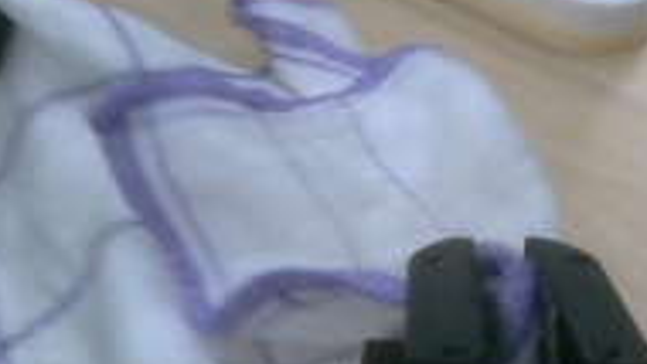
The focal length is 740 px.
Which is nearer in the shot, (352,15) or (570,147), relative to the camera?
(570,147)

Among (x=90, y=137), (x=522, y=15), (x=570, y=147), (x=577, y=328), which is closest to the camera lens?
(x=577, y=328)

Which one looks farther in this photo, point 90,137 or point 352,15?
point 352,15

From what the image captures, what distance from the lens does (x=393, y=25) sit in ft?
1.058

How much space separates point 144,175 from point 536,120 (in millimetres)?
148

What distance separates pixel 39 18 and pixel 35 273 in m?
0.068

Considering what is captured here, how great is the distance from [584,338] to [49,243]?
0.556 ft

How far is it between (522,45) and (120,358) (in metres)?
0.207

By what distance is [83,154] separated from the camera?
211 millimetres

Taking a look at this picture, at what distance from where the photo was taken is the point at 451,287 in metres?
0.092

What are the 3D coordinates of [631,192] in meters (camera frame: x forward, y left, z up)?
(0.251, -0.109, -0.003)

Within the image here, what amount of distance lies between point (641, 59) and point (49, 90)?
223 mm

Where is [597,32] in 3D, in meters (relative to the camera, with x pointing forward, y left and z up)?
(0.291, -0.110, 0.061)

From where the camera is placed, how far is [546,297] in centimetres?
9.1

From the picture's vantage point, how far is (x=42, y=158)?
21.4cm

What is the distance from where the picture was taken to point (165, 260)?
0.662 ft

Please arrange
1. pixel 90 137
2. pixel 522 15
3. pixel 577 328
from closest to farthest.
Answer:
pixel 577 328 → pixel 90 137 → pixel 522 15

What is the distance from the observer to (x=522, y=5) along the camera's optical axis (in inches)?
11.96

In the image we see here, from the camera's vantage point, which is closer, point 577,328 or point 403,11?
point 577,328

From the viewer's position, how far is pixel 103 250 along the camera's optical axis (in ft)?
0.673

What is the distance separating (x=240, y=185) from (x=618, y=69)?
0.574 feet

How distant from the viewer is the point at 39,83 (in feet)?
0.701

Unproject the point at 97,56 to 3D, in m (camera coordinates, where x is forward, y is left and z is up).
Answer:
(0.207, 0.058, 0.032)
